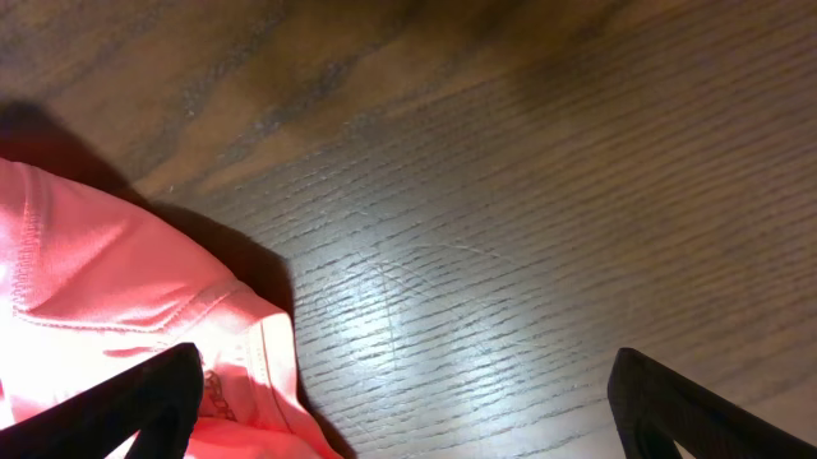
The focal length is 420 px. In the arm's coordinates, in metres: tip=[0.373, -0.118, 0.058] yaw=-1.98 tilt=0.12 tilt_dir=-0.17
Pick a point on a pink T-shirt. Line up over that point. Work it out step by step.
Pink T-shirt: pixel (118, 291)
Where the gripper would land: (410, 263)
Gap right in the picture ≈ -0.098 m
Gap up in the picture ≈ -0.001 m
Picture right, in the arm's axes = (cos(yaw), sin(yaw)) = (cos(-1.98), sin(-1.98)) = (-0.398, -0.917)
Picture up, in the arm's axes = (-sin(yaw), cos(yaw)) = (0.917, -0.398)
Move = gap right × picture right + gap up × picture up = -0.098 × (-0.398, -0.917) + (-0.001) × (0.917, -0.398) = (0.038, 0.090) m
New position = tip + move = (0.373, -0.118) + (0.038, 0.090) = (0.411, -0.028) m
Length of the move = √(0.038² + 0.090²) = 0.098 m
Already lined up (within 0.02 m)? 0.098 ≥ 0.02, so no
